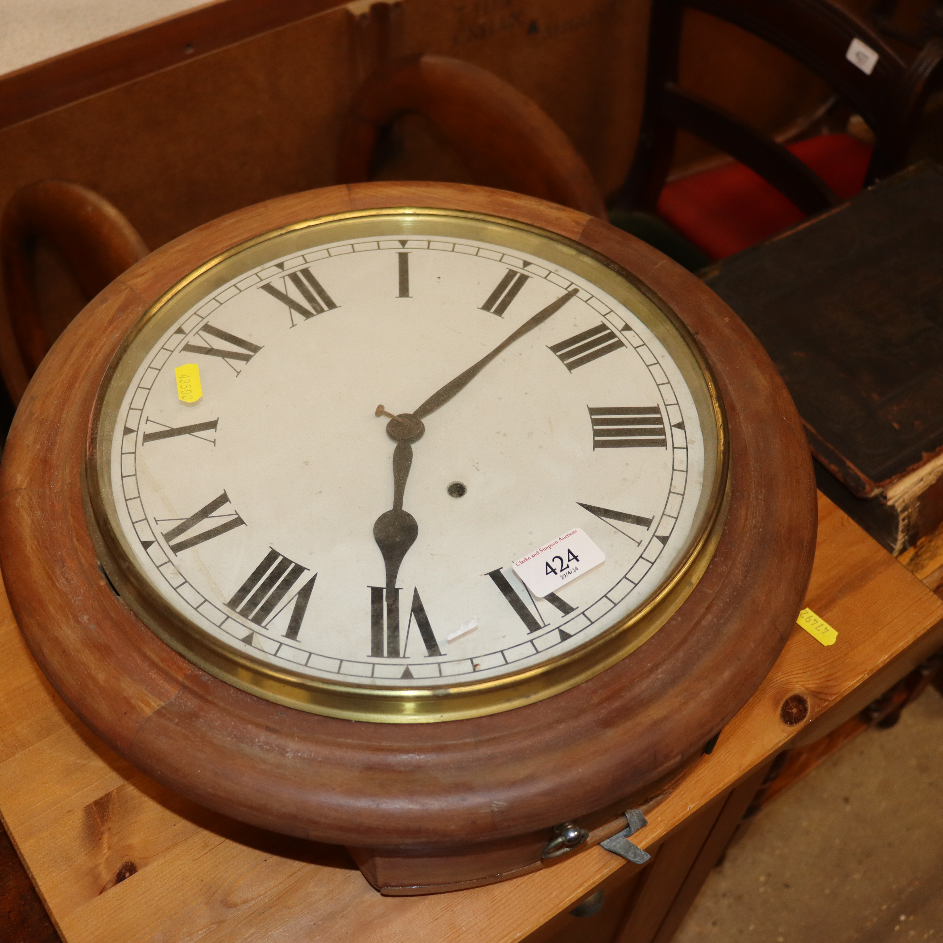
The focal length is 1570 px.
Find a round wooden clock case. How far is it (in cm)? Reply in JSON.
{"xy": [411, 765], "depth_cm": 69.6}
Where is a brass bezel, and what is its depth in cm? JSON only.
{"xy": [450, 693], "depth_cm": 70.1}
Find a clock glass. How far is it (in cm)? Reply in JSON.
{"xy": [403, 463], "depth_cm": 77.5}
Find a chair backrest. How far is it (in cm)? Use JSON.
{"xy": [471, 129], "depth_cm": 105.4}
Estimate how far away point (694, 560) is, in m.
0.744
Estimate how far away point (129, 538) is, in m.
0.748
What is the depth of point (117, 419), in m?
0.791
